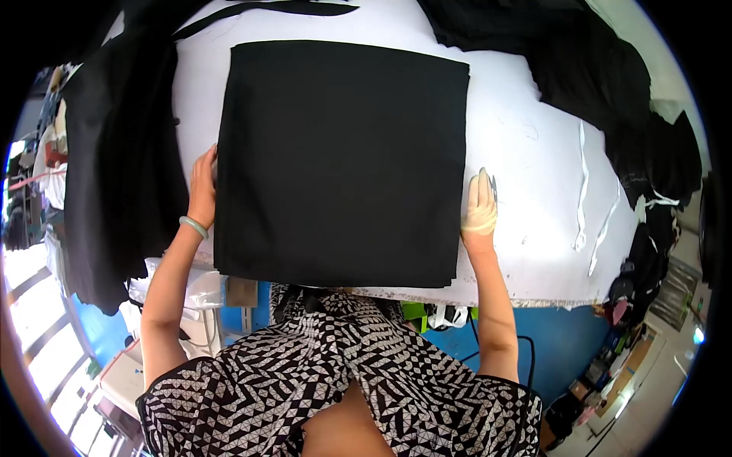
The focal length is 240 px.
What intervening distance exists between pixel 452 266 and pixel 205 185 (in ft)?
1.663

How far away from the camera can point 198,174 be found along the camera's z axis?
0.347 metres

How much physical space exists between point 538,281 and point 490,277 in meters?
0.404

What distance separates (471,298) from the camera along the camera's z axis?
0.563 metres

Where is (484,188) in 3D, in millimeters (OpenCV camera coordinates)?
(241, -82, 401)

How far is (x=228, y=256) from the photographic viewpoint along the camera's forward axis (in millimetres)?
407

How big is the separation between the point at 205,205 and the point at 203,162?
79mm

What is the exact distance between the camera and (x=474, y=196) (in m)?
0.404

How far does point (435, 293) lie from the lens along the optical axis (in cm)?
54.7

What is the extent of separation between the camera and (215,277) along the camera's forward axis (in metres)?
0.550

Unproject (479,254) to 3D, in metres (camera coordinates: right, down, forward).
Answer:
(0.233, 0.046, 0.411)

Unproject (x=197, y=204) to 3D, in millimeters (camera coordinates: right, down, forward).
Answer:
(-299, -49, 353)

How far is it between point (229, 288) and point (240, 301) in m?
0.136

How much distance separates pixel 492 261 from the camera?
413 millimetres

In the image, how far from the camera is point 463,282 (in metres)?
0.548

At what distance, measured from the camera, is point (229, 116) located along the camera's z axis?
35.1 cm
